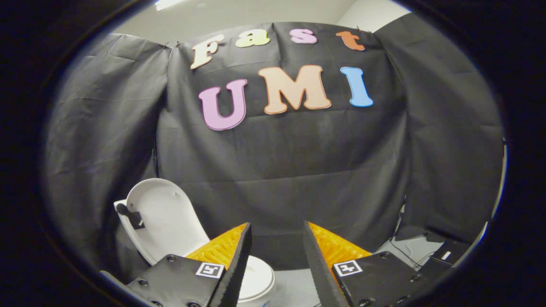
(1) Between point column 218, row 133 and the cloth wall at column 280, row 167, how far is it? No need to be exact.
Solution: Roughly 38 centimeters.
(2) Find the depth of the cloth wall at column 280, row 167. No need to be exact.
Solution: Approximately 75 centimeters.
(3) Please tell me the depth of point column 218, row 133 as seen from the camera. No need to be exact.
Solution: 78 centimeters.
(4) I'd like the distance from the camera to point column 283, row 187. No need to be exact.
Solution: Depth: 74 centimeters.
(5) How far apart, point to point, are point column 200, row 138 and point column 394, row 70? No need to be exact.
Solution: Straight line: 134 centimeters.
(6) distance from camera to point column 200, row 138? No need to be exact.
Solution: Roughly 80 centimeters.
(7) distance from point column 267, row 233 to point column 283, row 187? No need to be exact.
Solution: approx 31 centimeters
